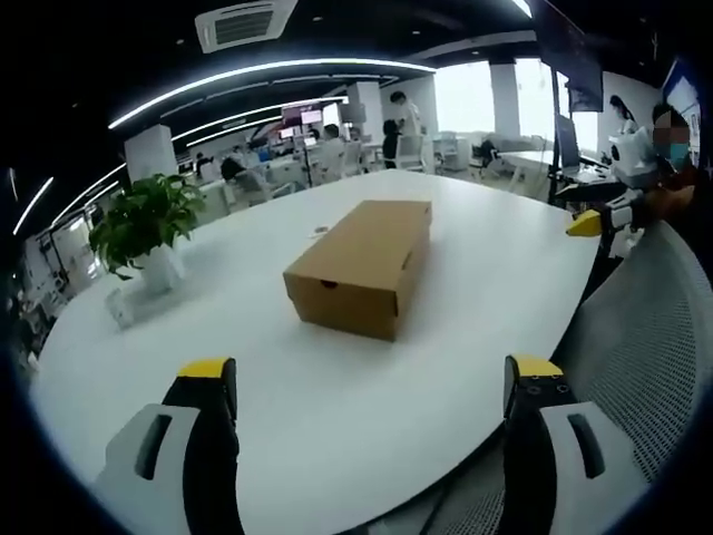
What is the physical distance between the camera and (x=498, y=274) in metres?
0.378

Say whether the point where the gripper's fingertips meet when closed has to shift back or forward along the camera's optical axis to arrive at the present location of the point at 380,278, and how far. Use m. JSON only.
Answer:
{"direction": "forward", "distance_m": 0.146}

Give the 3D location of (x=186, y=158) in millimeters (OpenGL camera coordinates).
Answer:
(-4908, 2736, -4628)

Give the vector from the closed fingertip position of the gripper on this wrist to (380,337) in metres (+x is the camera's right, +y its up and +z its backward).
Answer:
(0.021, -0.052, -0.176)

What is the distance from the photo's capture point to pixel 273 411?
0.714 ft

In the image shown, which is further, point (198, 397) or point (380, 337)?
point (380, 337)

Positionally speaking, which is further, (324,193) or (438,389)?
(324,193)

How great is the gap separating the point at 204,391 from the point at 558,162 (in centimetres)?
120.5

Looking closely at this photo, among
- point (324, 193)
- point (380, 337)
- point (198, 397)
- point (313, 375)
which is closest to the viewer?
point (198, 397)

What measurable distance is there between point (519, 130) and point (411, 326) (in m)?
5.217

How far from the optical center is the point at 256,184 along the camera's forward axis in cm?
213.1

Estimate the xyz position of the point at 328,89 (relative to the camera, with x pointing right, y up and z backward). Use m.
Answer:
(-1.157, 5.110, -5.749)

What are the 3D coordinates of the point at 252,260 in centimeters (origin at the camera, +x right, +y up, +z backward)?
(-28.7, -0.3, -54.7)

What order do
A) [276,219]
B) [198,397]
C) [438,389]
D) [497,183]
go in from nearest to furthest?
[198,397]
[438,389]
[276,219]
[497,183]

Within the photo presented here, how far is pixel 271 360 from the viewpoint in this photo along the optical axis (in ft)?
0.937

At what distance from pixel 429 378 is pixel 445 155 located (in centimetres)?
502.1

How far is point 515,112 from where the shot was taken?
11.330ft

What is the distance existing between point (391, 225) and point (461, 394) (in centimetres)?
27.5

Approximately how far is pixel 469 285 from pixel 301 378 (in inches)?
11.57

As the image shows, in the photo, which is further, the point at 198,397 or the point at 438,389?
the point at 438,389

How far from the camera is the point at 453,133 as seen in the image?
4.295 m

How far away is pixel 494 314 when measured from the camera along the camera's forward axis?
304 millimetres

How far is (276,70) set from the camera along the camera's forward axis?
11.657 ft

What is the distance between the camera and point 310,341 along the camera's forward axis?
31.1 centimetres

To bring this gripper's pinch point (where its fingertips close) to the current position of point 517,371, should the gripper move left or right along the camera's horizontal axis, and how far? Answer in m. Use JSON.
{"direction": "right", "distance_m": 0.069}

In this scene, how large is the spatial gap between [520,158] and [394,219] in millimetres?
2141

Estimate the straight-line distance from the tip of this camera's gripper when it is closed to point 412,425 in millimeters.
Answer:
145
